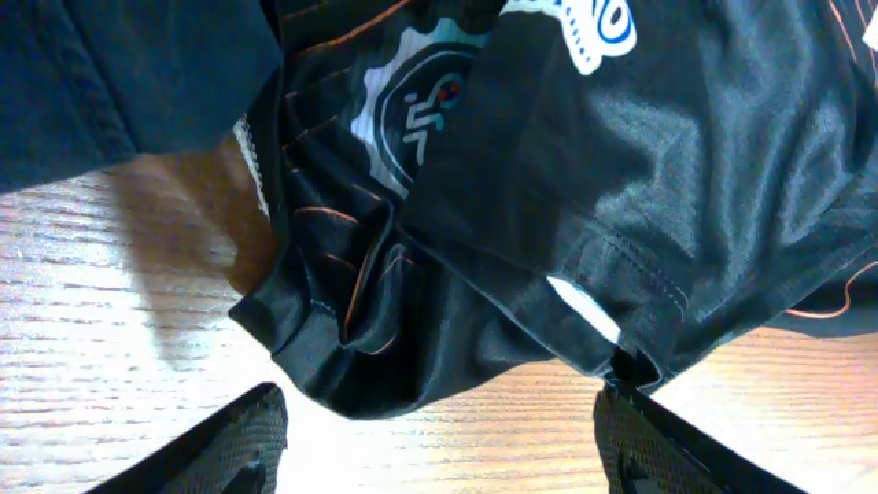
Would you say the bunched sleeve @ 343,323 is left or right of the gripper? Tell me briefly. I'd say left.
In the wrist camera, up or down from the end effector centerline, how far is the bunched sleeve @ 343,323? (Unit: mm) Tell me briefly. Jog 9 millimeters up.
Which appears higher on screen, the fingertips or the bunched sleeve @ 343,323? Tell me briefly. In the 2D image, the bunched sleeve @ 343,323 appears higher than the fingertips.
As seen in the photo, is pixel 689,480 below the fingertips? Yes.
